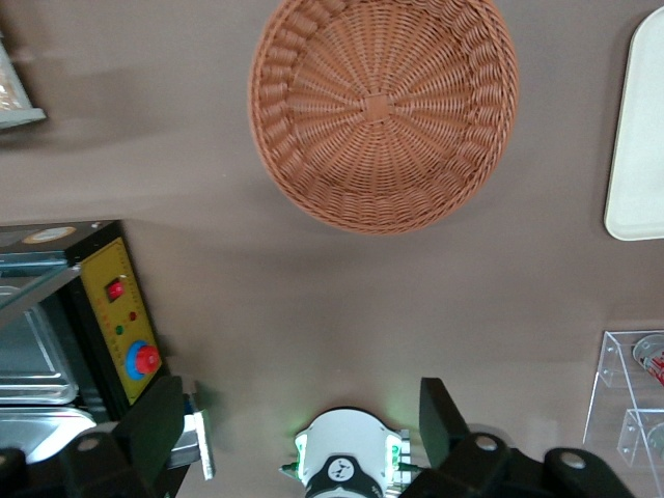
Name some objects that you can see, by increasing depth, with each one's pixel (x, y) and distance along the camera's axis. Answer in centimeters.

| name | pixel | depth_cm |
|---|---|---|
| round wicker basket | [371, 116] | 48.4 |
| white rectangular tray | [635, 200] | 50.5 |
| metal tray | [34, 369] | 55.9 |
| metal tray | [40, 433] | 58.7 |

